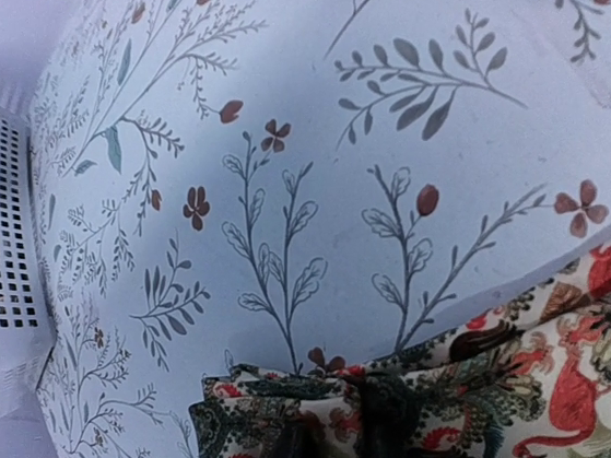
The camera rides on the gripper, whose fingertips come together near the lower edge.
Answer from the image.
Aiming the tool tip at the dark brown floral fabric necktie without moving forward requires 48 millimetres to the right and 32 millimetres up.
